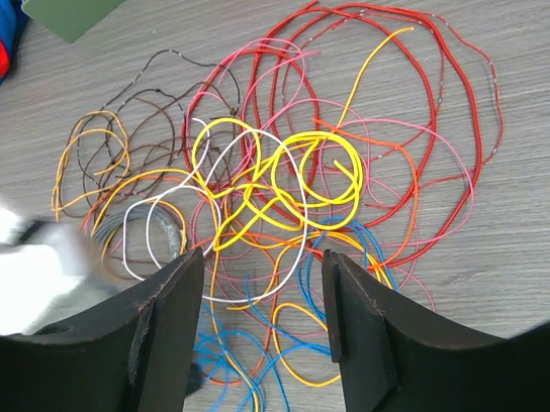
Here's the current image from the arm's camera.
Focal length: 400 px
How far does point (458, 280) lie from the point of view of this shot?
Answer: That's 285mm.
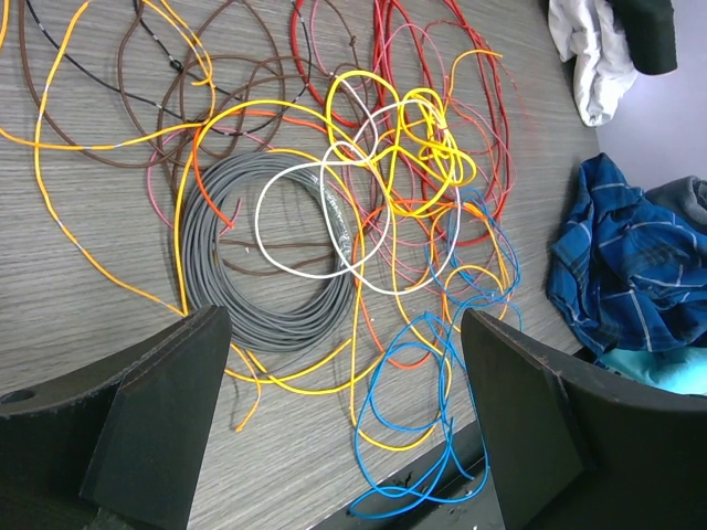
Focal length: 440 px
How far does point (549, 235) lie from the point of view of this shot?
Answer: That's 501mm.
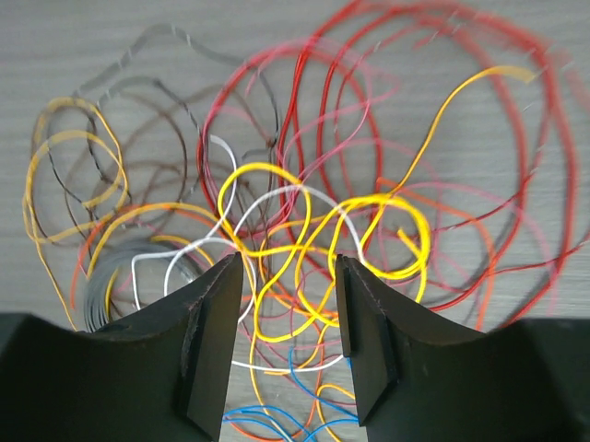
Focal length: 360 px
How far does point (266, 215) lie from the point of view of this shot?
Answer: That's 275mm.
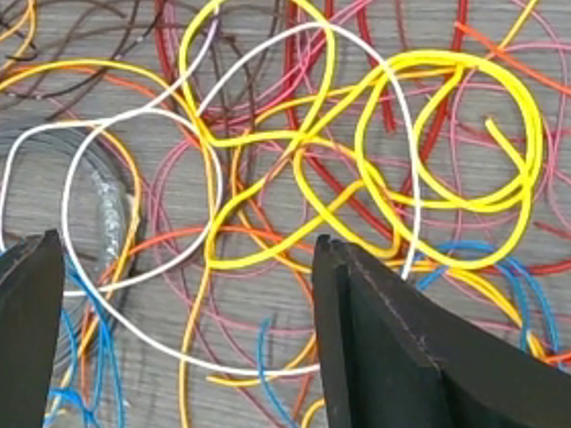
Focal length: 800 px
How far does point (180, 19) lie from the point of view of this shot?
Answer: That's 367mm.
